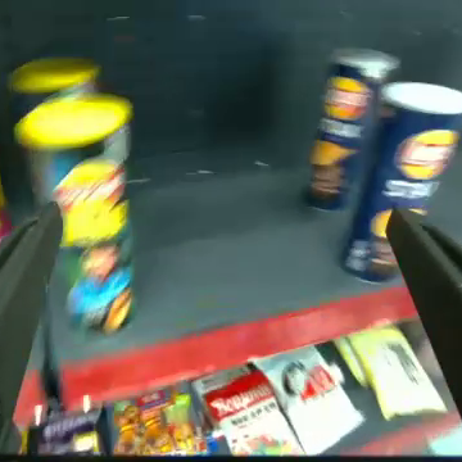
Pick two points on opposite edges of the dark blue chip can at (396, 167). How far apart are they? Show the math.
True size ≈ 21.3 cm
Opposite edges: (349, 271), (434, 85)
Size in pixels = √((434 - 349)² + (271 - 85)²) = 205 px
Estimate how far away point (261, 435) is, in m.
0.73
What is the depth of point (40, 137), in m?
0.29
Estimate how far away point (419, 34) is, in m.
0.67
